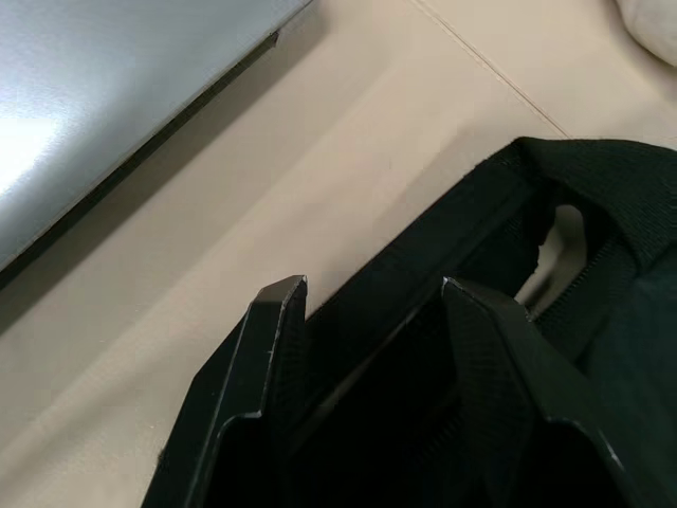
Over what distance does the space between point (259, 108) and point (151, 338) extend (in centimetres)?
8.4

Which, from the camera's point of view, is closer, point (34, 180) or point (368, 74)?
point (34, 180)

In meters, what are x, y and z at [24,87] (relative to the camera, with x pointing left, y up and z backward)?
(0.073, 0.039, -0.095)

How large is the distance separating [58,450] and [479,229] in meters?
0.135

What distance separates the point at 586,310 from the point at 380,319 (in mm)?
59

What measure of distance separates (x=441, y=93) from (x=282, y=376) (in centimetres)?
13.5

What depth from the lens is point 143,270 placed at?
12.4 cm

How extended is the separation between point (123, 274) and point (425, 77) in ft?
0.428

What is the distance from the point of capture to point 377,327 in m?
0.115

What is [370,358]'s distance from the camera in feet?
0.380

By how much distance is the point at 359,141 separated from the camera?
0.487ft

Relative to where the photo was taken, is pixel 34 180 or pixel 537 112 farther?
pixel 537 112

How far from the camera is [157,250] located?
0.126 metres

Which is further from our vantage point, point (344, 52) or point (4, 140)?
point (344, 52)

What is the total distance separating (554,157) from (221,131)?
0.109 meters

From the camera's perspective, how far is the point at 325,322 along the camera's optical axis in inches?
4.82

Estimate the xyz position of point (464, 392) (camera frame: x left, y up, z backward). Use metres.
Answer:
(-0.026, -0.028, -0.084)

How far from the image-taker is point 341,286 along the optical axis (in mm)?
130

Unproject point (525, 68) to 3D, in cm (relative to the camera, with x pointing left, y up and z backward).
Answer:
(-7.9, 7.9, -17.2)

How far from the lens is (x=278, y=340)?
71 mm

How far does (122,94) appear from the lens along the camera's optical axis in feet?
0.337
